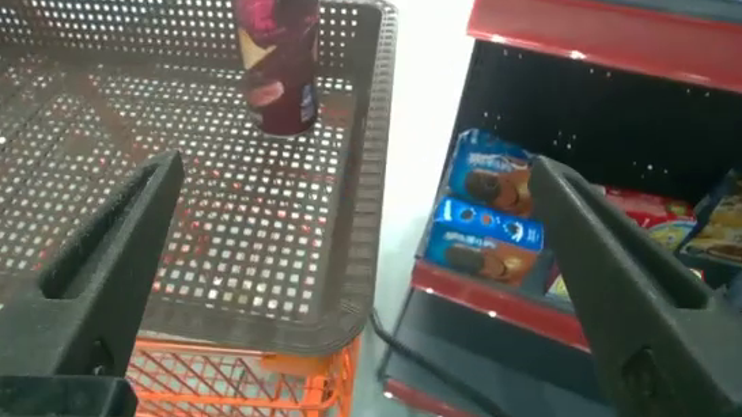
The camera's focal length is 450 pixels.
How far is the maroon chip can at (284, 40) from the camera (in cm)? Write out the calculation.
Physical size ≈ 5.9 cm
Endpoints: (239, 40), (317, 40)
Size in the image = 317 − 239 = 78 px
Distance from the camera = focal length × physical size / size in the image = 450 × 5.9 / 78 = 34.0 cm
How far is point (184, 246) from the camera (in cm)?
33.2
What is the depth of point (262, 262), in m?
0.320
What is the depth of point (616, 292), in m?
0.090
